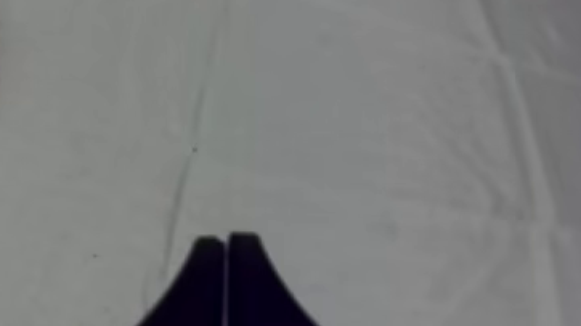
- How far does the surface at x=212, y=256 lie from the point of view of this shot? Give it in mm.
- The surface at x=212, y=256 sits about 107mm away.
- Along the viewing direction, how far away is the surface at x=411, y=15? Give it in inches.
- About 19.2in.
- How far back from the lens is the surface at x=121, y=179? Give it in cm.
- I'd say 31.3cm.
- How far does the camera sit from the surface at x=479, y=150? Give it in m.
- It's about 0.405m away.
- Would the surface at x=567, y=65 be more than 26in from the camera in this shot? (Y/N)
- N.
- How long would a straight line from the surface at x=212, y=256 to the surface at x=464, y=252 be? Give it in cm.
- Somewhere around 26.8cm.
